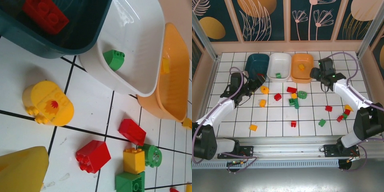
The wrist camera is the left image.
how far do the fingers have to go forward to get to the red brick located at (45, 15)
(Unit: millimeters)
162 millimeters.

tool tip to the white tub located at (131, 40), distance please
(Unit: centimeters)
33.1 centimeters.

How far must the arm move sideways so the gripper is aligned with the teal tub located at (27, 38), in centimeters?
9.5 centimeters left.

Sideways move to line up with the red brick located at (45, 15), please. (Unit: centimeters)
9.7 centimeters left.

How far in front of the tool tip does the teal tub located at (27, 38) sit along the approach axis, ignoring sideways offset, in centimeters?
10.2 centimeters.

